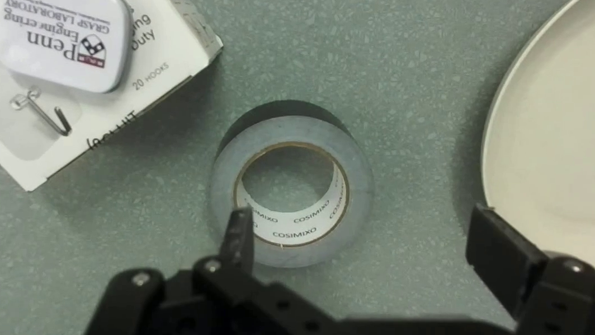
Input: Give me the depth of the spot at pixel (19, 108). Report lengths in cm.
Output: Maybe 21.0 centimetres.
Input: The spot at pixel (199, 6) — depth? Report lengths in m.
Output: 0.287 metres.
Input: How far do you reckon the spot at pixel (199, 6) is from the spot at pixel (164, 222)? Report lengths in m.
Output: I'd say 0.177 metres.
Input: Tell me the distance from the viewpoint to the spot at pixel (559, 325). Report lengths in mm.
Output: The camera is 88 millimetres from the spot at pixel (559, 325).
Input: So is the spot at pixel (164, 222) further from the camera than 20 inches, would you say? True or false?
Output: False.
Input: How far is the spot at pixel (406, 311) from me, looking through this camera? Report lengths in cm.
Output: 40.0 centimetres, roughly.
